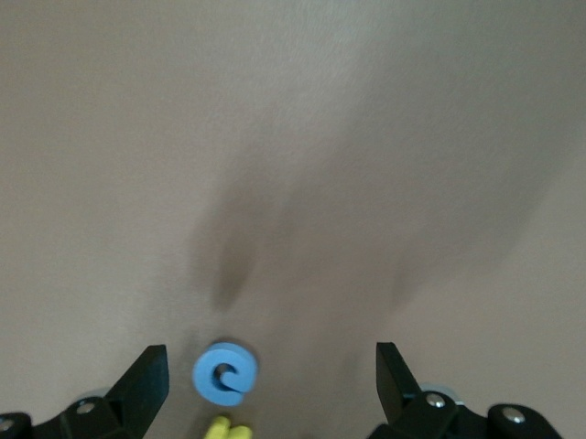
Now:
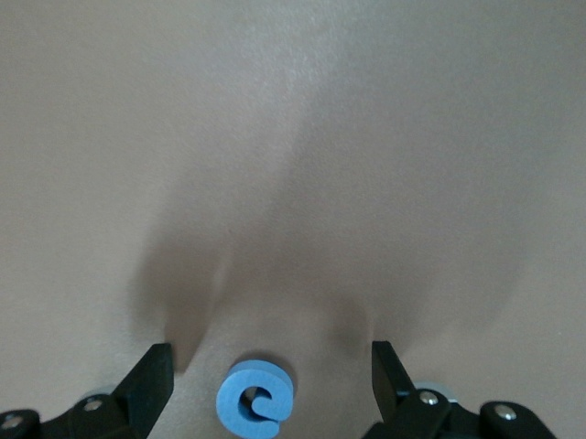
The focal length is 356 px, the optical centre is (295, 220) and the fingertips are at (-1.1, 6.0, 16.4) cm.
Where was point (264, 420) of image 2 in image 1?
[229, 390]
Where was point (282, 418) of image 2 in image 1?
[244, 390]
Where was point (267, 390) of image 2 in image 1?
[234, 368]
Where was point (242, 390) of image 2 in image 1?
[215, 365]
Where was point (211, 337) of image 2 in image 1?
[195, 321]
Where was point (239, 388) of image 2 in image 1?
[213, 363]
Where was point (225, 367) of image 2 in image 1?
[204, 345]
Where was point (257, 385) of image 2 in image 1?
[227, 362]
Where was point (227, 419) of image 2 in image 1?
[201, 386]
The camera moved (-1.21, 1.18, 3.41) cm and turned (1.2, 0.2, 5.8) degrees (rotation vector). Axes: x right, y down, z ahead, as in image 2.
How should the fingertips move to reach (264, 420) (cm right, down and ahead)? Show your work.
Same point in image 1: (229, 390)
Lens distortion: small
Corrected for the turn = (229, 390) rotated by (-1.2, -0.2, -5.8) degrees = (245, 405)
Shift in x = 245 - 264 = -19 px
Pixels from centre = 245 - 295 = -50 px
Depth = (focal length * move right - pixels from centre * move ahead) / shift = (356 * (-1.21) - (-50) * 3.41) / (-19) = (-430.76 - (-170.5)) / (-19) = -260.26 / (-19) = 13.7 cm
Right of the camera = (x - centre x) * depth / focal length = (264 - 295) * 13.7 / 356 = -1.2 cm
Down from the camera = (y - centre y) * depth / focal length = (420 - 220) * 13.7 / 356 = 7.7 cm
From the fingertips = (right, down, depth) - fingertips = (-1.2, 7.7, 13.7) - (-1.1, 6.0, 16.4) = (-0.1, 1.7, -2.7) cm
Between the fingers? maybe
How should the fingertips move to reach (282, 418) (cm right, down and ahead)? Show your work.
Same point in image 1: (244, 390)
Lens distortion: small
Corrected for the turn = (244, 390) rotated by (-1.2, -0.2, -5.8) degrees = (260, 404)
Shift in x = 260 - 282 = -22 px
Pixels from centre = 260 - 295 = -35 px
Depth = (focal length * move right - pixels from centre * move ahead) / shift = (356 * (-1.21) - (-35) * 3.41) / (-22) = (-430.76 - (-119.35)) / (-22) = -311.41 / (-22) = 14.2 cm
Right of the camera = (x - centre x) * depth / focal length = (282 - 295) * 14.2 / 356 = -0.5 cm
Down from the camera = (y - centre y) * depth / focal length = (418 - 220) * 14.2 / 356 = 7.9 cm
From the fingertips = (right, down, depth) - fingertips = (-0.5, 7.9, 14.2) - (-1.1, 6.0, 16.4) = (0.6, 1.9, -2.2) cm
Between the fingers? maybe
